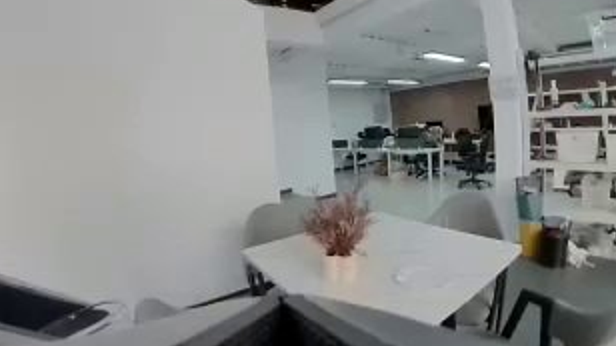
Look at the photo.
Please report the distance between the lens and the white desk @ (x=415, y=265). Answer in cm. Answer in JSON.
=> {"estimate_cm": 82.6}
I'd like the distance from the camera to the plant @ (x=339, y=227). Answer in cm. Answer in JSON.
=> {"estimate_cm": 76.0}
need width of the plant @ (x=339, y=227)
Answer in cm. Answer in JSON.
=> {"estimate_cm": 16.0}
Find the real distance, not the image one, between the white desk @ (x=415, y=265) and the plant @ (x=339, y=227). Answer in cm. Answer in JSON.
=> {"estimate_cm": 29.4}
